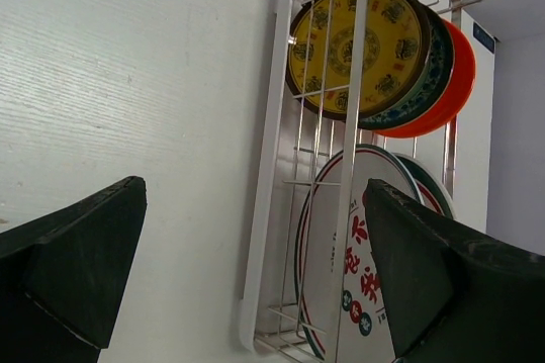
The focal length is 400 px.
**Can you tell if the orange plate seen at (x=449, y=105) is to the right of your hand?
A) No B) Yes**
B

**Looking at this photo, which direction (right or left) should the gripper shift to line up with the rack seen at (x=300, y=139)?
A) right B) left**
A

